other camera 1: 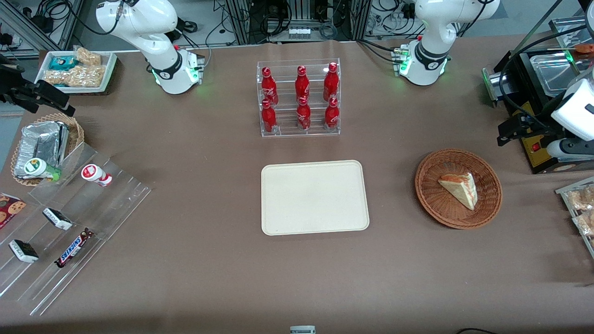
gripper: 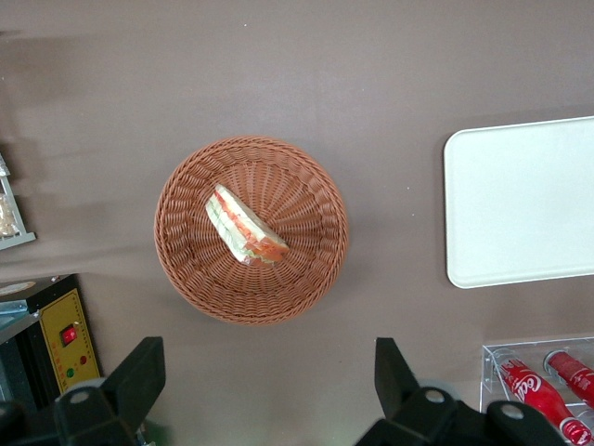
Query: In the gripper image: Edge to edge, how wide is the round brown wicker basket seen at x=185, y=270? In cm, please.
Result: 29.2 centimetres
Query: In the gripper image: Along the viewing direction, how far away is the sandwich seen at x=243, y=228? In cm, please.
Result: 49.2 centimetres
